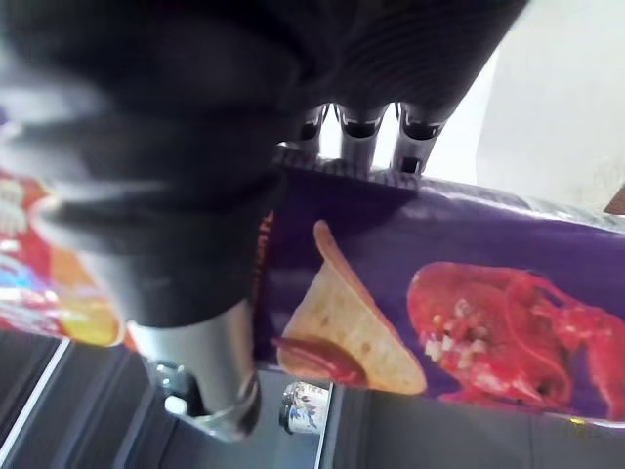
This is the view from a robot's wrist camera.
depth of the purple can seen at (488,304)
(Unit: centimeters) The camera is 8.6 cm from the purple can seen at (488,304).
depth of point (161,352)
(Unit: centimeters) The camera is 6.5 cm from point (161,352).
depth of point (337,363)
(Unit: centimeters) The camera is 8.6 cm from point (337,363).
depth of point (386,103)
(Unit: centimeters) The camera is 7.7 cm from point (386,103).
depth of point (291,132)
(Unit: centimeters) The camera is 6.1 cm from point (291,132).
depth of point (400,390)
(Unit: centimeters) The camera is 8.9 cm from point (400,390).
